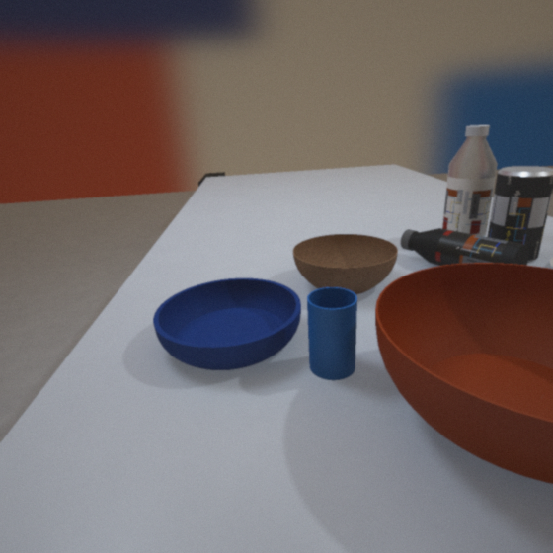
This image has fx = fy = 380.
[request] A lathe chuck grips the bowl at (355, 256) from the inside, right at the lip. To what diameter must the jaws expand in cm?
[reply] Approx. 12.7 centimetres.
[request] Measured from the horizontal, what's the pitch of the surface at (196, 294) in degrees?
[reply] Approx. 84°.
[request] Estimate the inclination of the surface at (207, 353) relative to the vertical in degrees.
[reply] Approx. 3°.
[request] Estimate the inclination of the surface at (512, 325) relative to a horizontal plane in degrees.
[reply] Approx. 51°.
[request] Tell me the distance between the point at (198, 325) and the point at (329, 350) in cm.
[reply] Approx. 16.3 centimetres.
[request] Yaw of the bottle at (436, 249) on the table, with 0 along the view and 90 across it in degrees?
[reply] Approx. 36°.
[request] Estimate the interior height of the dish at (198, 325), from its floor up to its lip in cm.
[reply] Approx. 3.1 centimetres.
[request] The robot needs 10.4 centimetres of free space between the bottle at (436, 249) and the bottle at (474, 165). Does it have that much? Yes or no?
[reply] No.
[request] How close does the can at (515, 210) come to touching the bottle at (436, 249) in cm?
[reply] Approx. 3.5 centimetres.
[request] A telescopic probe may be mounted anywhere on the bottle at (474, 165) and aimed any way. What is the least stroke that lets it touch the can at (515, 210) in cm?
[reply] Approx. 2.2 centimetres.
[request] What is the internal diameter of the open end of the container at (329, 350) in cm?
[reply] Approx. 3.8 centimetres.
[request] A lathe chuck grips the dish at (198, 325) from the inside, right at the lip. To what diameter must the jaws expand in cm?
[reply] Approx. 13.5 centimetres.
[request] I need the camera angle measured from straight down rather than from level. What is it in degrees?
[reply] Approx. 67°.
